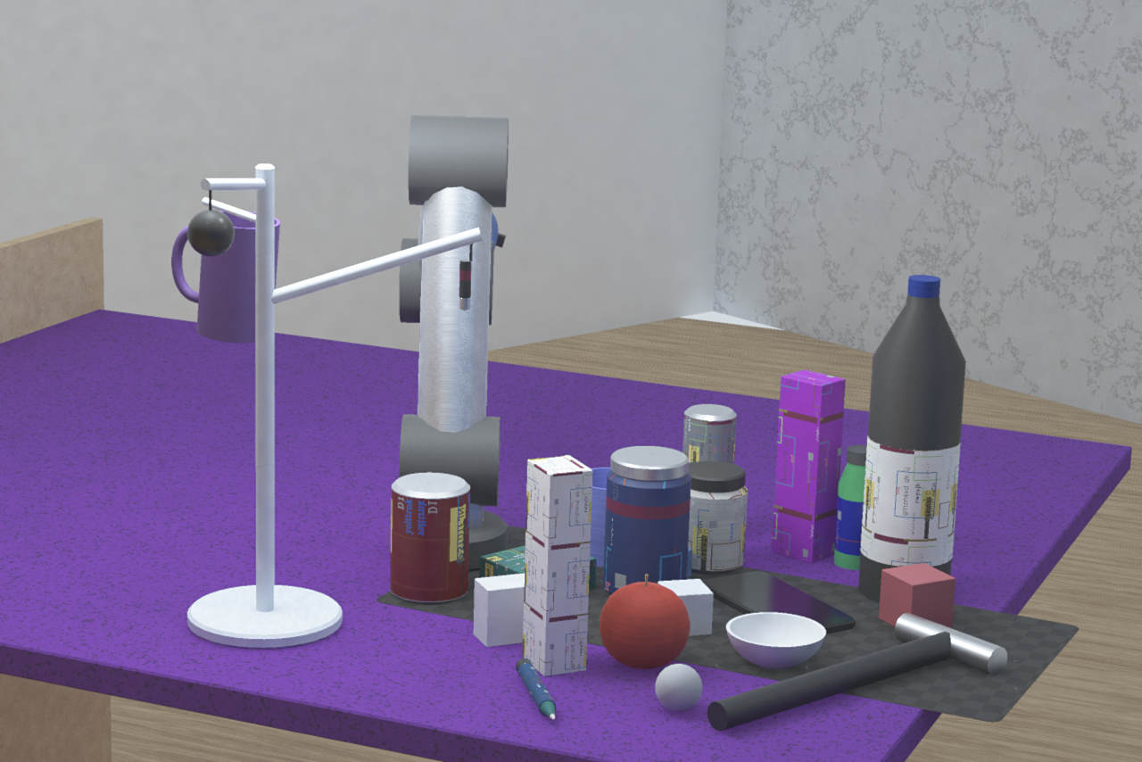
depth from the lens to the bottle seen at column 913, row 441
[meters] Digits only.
2.37
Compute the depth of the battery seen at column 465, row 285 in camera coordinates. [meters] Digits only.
2.25
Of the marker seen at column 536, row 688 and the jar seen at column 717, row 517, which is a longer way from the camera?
jar
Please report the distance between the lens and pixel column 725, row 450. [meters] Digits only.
2.56
